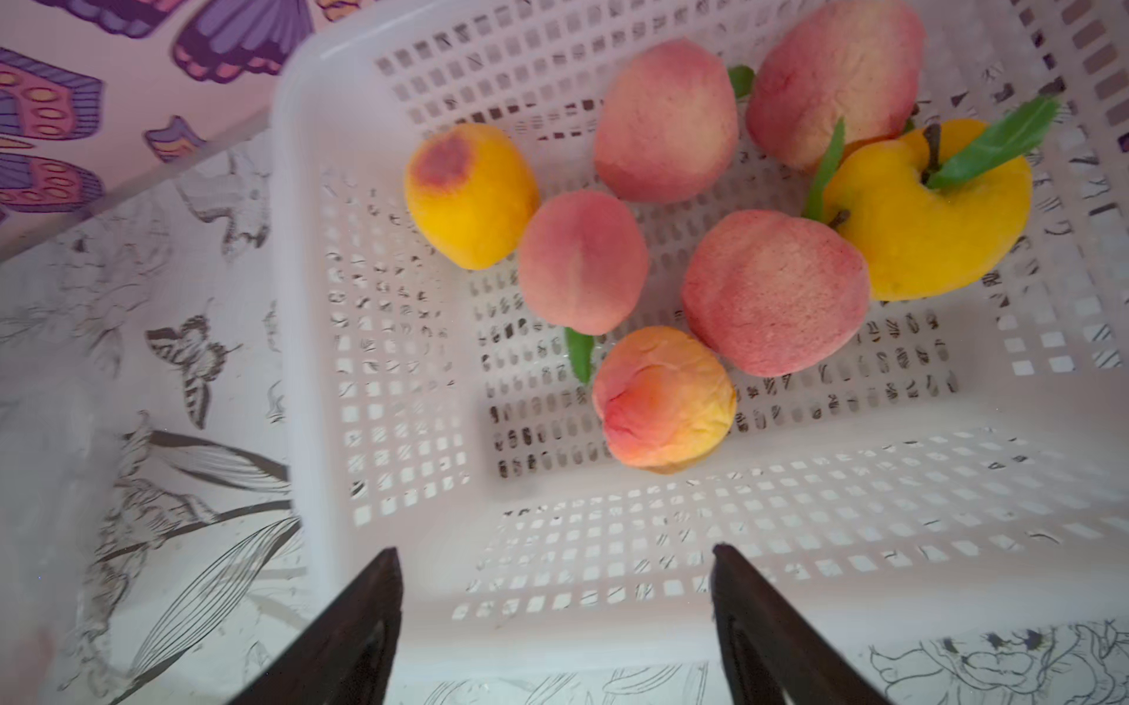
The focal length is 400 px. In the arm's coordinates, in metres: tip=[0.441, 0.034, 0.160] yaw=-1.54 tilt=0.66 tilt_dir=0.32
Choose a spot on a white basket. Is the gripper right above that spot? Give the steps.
White basket: at (610, 611)
Spot straight below the gripper: (609, 479)
Gap right in the image ≈ 0.008 m
Gap up in the image ≈ -0.028 m
Image right, in the arm's axes = (cos(yaw), sin(yaw)) = (cos(-1.54), sin(-1.54)) = (0.031, -1.000)
Image up, in the arm's axes = (-sin(yaw), cos(yaw)) = (1.000, 0.031)
Move = gap right × image right + gap up × image up = 0.008 × (0.031, -1.000) + (-0.028) × (1.000, 0.031) = (-0.028, -0.009) m
Goal = tip + move = (0.441, 0.034) + (-0.028, -0.009) = (0.413, 0.025) m
Length of the move = √((-0.028)² + (-0.009)²) = 0.029 m
Lined up (within 0.02 m)? 0.029 ≥ 0.02, so no
